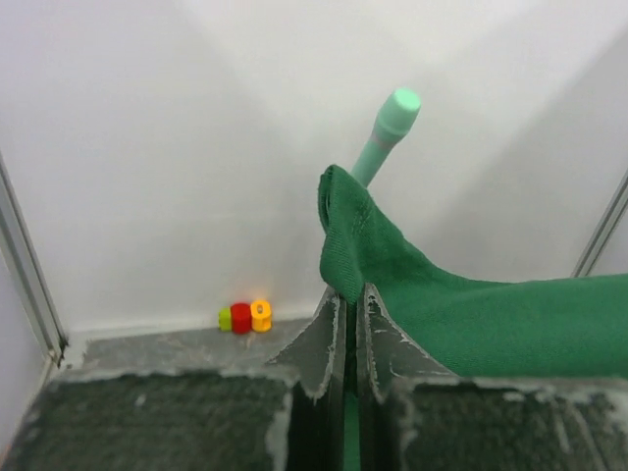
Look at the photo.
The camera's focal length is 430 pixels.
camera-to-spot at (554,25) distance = 0.687 m
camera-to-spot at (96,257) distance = 0.766 m
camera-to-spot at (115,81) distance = 0.625 m
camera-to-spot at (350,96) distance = 0.695 m
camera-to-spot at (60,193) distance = 0.695 m
